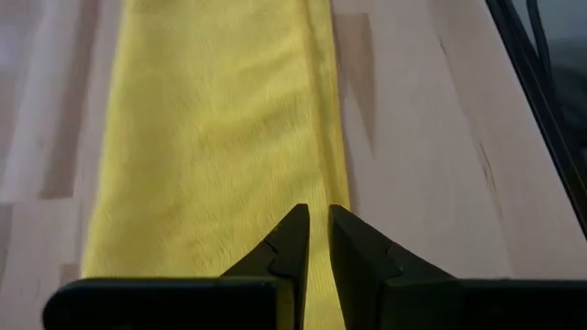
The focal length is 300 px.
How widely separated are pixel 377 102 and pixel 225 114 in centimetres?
11.0

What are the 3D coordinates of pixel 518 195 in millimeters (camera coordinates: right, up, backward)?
(149, -19, -196)

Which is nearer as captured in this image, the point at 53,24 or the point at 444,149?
the point at 444,149

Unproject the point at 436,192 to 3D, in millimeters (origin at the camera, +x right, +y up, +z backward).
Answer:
(93, -16, -195)

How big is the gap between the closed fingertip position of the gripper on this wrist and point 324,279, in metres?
0.078

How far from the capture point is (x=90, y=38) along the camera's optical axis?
227 millimetres

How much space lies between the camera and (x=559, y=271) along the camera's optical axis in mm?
181

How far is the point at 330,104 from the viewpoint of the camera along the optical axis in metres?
0.213

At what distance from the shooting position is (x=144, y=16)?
23.1 cm

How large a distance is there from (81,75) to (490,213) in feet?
0.990

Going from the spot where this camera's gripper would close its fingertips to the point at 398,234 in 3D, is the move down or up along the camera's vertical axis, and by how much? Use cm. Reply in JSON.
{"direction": "down", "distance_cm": 2.3}

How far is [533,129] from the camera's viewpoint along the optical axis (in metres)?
0.213

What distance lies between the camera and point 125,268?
0.561 ft

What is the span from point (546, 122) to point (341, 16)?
174 mm

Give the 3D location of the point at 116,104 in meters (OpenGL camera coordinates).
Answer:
(-0.126, 0.044, -0.207)

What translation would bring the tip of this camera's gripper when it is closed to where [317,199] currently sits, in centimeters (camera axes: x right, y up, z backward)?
(0.4, -0.1, -8.0)

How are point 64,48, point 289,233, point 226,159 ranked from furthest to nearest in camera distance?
point 64,48, point 226,159, point 289,233

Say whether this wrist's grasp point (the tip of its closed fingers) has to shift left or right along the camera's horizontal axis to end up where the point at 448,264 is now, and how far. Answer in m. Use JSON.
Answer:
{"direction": "right", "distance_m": 0.083}

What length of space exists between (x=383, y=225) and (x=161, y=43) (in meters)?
0.208

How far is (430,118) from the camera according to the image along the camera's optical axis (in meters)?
0.213

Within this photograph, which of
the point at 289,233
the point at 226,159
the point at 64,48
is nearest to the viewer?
the point at 289,233

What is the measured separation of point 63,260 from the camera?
174mm

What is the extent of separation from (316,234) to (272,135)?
72 mm

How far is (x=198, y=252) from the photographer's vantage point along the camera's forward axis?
0.584 ft

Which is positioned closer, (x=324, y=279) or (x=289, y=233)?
(x=289, y=233)

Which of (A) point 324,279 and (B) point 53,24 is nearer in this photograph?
(A) point 324,279

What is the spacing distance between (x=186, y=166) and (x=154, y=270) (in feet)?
0.217
